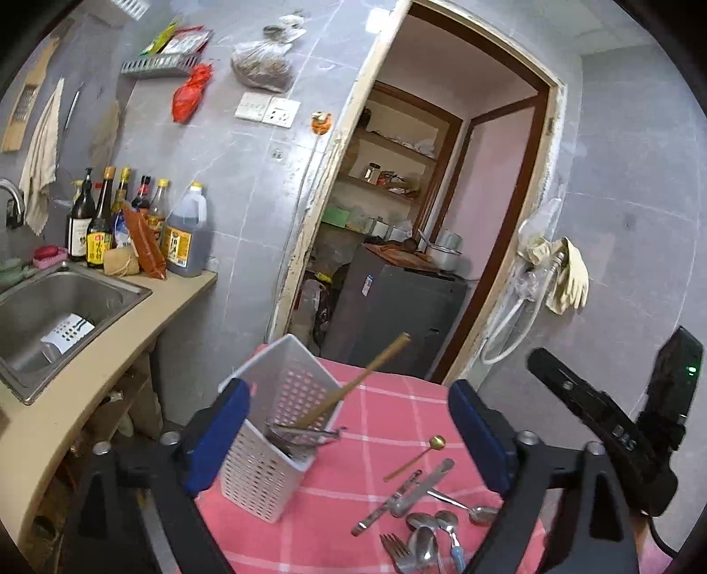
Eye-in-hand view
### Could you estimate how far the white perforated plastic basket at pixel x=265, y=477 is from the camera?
About 0.18 m.

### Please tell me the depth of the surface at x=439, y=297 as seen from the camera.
About 1.29 m.

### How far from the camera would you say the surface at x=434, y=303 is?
About 1.29 m.

